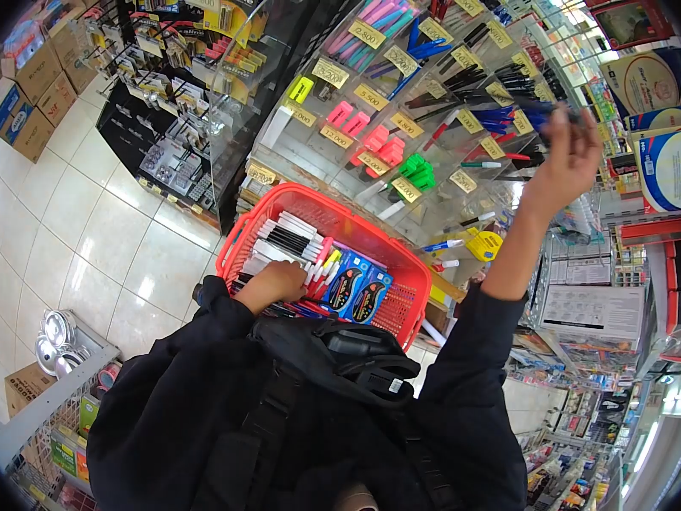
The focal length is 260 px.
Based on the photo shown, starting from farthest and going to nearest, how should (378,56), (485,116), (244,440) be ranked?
(485,116) > (378,56) > (244,440)

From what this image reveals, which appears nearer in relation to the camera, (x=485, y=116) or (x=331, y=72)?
(x=331, y=72)

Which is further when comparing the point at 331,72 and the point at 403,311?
the point at 403,311

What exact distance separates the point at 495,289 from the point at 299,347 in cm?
25.7

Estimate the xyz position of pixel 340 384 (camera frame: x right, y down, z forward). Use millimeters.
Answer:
(0, 158, 294)

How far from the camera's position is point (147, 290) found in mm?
1046

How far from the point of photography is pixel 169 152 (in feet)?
3.20

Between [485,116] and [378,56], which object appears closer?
[378,56]

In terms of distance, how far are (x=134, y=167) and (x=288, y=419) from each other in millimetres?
1202

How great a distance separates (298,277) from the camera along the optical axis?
45.9cm

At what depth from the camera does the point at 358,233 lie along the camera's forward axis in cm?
62.1

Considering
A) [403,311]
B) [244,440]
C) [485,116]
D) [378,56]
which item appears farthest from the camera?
[403,311]

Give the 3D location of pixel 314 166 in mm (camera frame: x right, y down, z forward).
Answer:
(-51, -174, 495)

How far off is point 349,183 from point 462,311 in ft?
1.07

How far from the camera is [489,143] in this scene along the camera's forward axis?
14.66 inches

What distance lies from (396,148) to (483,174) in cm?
22.0

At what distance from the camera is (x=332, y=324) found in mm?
325

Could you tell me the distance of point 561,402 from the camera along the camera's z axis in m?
3.30

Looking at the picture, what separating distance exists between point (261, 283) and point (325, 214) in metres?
0.25

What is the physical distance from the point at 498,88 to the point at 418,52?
14.4 cm

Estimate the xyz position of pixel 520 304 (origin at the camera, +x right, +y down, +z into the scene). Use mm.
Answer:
(243, 67, 290)

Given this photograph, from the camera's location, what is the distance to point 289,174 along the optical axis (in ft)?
1.50

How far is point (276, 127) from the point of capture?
1.277 ft
